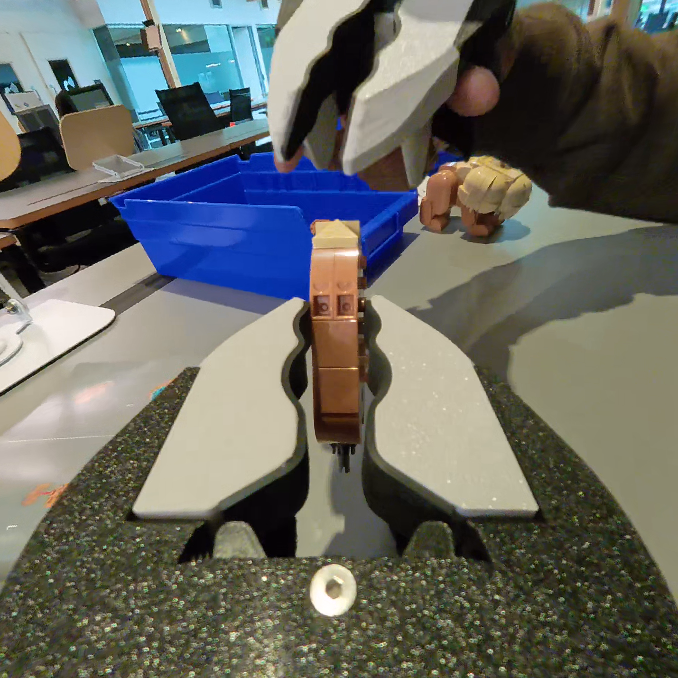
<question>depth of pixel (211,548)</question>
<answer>approximately 6.5cm</answer>
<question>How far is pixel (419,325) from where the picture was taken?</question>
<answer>approximately 11.0cm</answer>
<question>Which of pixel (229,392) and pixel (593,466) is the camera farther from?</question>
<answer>pixel (593,466)</answer>
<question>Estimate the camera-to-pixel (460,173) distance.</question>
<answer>approximately 43.5cm</answer>
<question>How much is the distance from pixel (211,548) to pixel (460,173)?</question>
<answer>approximately 46.3cm</answer>
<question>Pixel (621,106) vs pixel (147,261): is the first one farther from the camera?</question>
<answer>no</answer>
